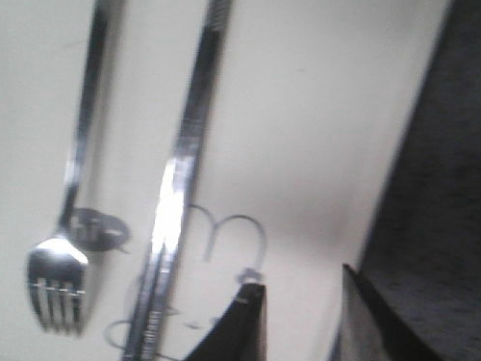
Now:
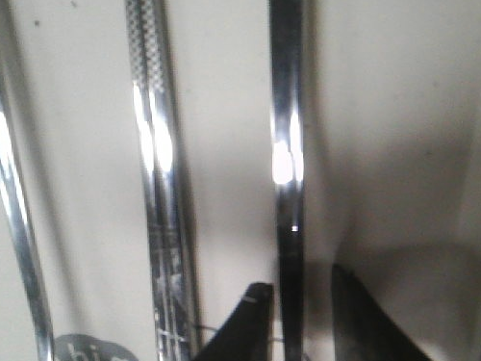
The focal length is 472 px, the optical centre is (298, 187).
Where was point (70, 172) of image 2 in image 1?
[129, 78]
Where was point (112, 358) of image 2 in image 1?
[107, 230]
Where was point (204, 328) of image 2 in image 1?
[193, 210]
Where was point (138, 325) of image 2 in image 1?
[141, 203]
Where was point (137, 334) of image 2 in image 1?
[137, 211]
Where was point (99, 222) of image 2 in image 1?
[138, 118]
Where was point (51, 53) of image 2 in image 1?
out of view
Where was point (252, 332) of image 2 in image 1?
on the gripper
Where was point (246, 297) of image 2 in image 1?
on the gripper
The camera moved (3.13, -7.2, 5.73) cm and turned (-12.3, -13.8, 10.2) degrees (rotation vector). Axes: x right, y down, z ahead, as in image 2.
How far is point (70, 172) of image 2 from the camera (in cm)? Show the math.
In image 1: (129, 78)
Lens distortion: small
Without the rotation = (129, 78) rotated by (12.3, 13.8, -10.2) degrees = (217, -3)
Parallax in y = -3 − 172 = -175 px
Pixels from centre = -3 − 187 = -190 px
Depth = (focal length × move down − pixels from centre × move ahead) / parallax = (472 × (-7.2) − (-190) × 5.73) / (-175) = (-3398.4 − (-1088.7)) / (-175) = -2309.7 / (-175) = 13.2 cm
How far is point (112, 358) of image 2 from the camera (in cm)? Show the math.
In image 1: (107, 230)
Lens distortion: small
Without the rotation = (107, 230) rotated by (12.3, 13.8, -10.2) degrees = (231, 150)
Parallax in y = 150 − 358 = -208 px
Pixels from centre = 150 − 187 = -37 px
Depth = (focal length × move down − pixels from centre × move ahead) / parallax = (472 × (-7.2) − (-37) × 5.73) / (-208) = (-3398.4 − (-212.01)) / (-208) = -3186.39 / (-208) = 15.3 cm
